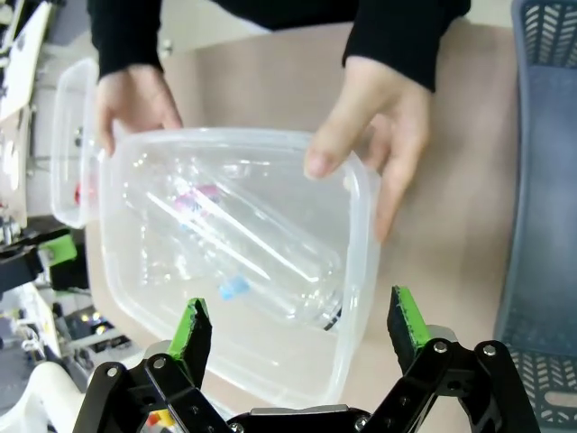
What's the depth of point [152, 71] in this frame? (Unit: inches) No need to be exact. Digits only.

12

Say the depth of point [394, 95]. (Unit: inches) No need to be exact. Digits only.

8

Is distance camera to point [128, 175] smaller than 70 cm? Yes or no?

yes

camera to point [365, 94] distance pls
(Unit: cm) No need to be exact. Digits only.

19

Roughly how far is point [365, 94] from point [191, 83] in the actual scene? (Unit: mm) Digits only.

376

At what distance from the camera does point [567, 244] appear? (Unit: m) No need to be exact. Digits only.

0.23

